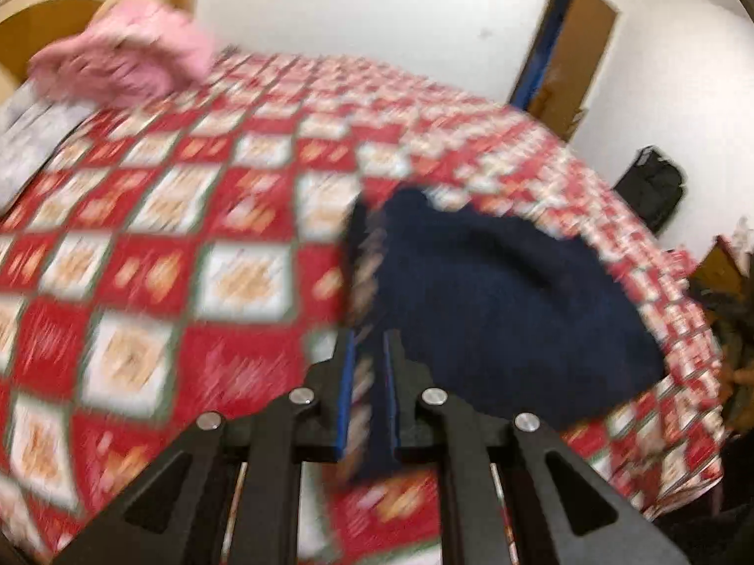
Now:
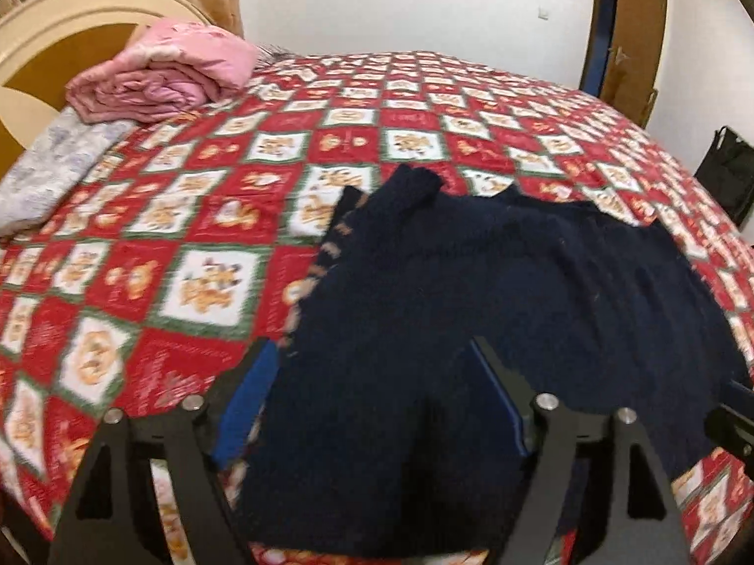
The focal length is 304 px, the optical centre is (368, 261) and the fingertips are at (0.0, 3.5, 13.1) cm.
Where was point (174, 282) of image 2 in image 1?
[206, 278]
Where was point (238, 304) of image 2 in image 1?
[280, 296]
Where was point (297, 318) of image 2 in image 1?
[365, 312]
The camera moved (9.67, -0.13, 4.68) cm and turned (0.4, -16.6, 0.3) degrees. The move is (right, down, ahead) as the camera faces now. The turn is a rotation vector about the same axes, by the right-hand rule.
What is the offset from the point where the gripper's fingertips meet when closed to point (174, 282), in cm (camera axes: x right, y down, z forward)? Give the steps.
Same point in image 1: (206, 278)
Lens distortion: too large to triangulate
Depth by eye ≈ 21.8 cm
Right of the camera ≈ -16.4 cm
Down from the camera ≈ 1.8 cm
From the fingertips = (right, down, depth) - fingertips = (-16.4, 1.8, 21.8) - (0.0, 3.5, 13.1) = (-16.4, -1.7, 8.7) cm
Between the fingers? no
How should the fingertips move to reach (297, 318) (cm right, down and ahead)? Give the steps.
Same point in image 1: (365, 312)
Lens distortion: small
Without the rotation = (365, 312) rotated by (-0.4, 16.6, -0.3) degrees = (456, 316)
Disparity in x = 456 - 297 = 159 px
Pixels from centre = 456 - 368 = 88 px
Depth = (focal length * move right - pixels from centre * move ahead) / disparity = (304 * 9.67 - 88 * 4.68) / 159 = (2939.68 - 411.84) / 159 = 2527.84 / 159 = 15.9 cm
Right of the camera = (x - centre x) * depth / focal length = (297 - 368) * 15.9 / 304 = -3.7 cm
Down from the camera = (y - centre y) * depth / focal length = (318 - 261) * 15.9 / 304 = 3.0 cm
From the fingertips = (right, down, depth) - fingertips = (-3.7, 3.0, 15.9) - (0.0, 3.5, 13.1) = (-3.7, -0.5, 2.8) cm
Between the fingers? no
